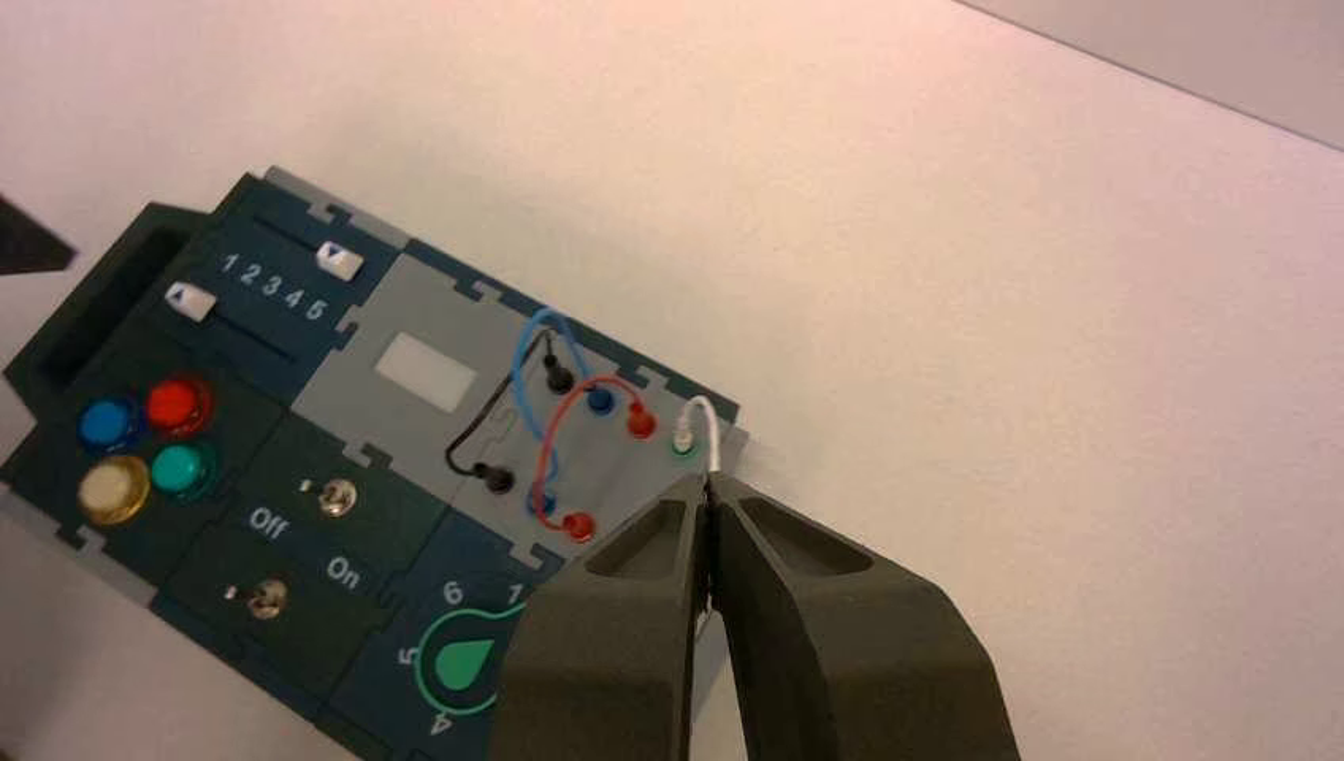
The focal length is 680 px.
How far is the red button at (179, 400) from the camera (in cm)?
34.0
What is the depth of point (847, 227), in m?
0.44
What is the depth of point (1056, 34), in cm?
47.0
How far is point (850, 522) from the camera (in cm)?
38.7
